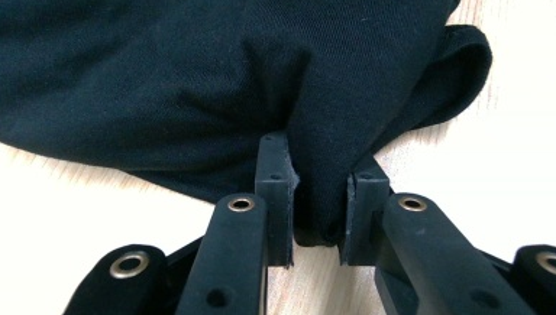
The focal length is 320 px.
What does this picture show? A dark gripper has a fold of black fabric between its two fingers, above a light surface with a wood-like grain.
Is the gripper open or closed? It is partly closed, with fabric between its fingers.
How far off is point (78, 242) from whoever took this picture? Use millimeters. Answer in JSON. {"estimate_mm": 122}
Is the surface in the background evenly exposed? No, parts of it are so bright that they look washed out to white.
